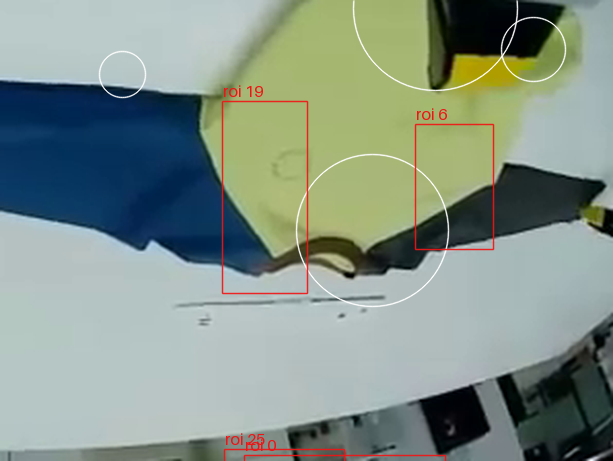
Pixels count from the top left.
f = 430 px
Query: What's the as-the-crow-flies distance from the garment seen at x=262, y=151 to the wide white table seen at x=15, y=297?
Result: Looks like 281 mm.
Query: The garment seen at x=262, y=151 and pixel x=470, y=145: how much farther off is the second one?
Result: Depth difference is 66 mm.
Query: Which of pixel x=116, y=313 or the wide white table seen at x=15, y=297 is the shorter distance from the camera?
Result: That's the wide white table seen at x=15, y=297.
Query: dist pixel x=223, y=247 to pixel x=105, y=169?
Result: I'd say 134 mm.
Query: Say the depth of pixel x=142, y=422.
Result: Its depth is about 745 mm.
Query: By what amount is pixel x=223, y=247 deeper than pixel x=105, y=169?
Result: 98 mm, approximately.
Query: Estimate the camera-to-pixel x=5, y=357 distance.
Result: Approximately 425 mm.
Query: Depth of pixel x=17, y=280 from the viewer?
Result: The camera is 337 mm from pixel x=17, y=280.
